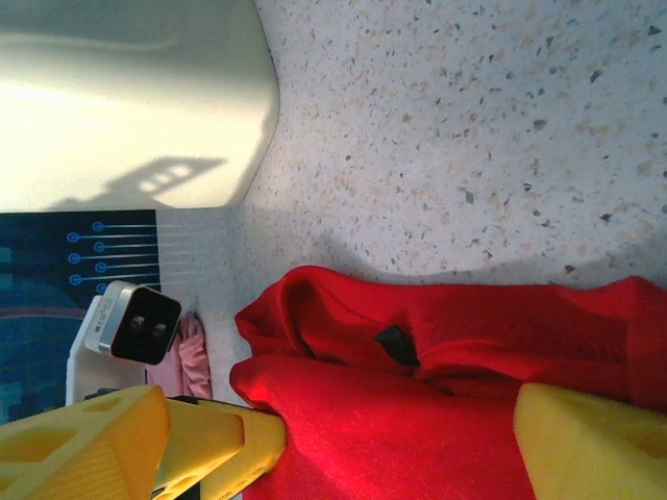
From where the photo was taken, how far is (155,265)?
2.513 feet

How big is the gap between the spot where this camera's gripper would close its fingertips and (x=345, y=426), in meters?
0.07

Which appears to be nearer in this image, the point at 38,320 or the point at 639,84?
the point at 639,84

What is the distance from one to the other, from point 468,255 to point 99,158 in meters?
0.20

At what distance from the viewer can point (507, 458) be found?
0.10 meters

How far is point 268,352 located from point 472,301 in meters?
0.14

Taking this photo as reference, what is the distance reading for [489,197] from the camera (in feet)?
0.39

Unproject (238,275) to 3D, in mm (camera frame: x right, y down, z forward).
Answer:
(-77, 17, 326)

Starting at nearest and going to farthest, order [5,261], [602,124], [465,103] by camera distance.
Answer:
[602,124] < [465,103] < [5,261]

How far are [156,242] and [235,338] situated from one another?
1.680 feet

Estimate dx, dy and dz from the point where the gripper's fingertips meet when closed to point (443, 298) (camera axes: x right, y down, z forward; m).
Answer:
(0.033, -0.021, 0.035)

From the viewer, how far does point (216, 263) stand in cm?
38.1

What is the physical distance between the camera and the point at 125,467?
7.6 cm

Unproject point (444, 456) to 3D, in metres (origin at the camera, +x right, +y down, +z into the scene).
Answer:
(0.032, 0.060, 0.119)

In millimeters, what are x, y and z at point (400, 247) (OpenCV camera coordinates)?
(25, -3, 153)

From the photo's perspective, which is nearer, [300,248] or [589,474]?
[589,474]

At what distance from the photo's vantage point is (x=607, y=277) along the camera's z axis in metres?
0.09

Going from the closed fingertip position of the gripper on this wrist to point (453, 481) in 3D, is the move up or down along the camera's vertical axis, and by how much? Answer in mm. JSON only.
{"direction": "down", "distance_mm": 31}

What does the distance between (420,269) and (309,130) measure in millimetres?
106

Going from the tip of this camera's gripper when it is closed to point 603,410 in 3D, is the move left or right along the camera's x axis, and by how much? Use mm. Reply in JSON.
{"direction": "right", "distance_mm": 48}

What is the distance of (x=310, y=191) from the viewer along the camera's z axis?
0.700ft

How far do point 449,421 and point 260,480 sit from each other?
163mm

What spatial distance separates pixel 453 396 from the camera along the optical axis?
0.12 meters

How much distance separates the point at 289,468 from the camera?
0.21 m

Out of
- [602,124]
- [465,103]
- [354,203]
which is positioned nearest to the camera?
[602,124]

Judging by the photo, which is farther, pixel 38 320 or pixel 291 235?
pixel 38 320

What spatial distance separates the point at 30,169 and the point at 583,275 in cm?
25.6
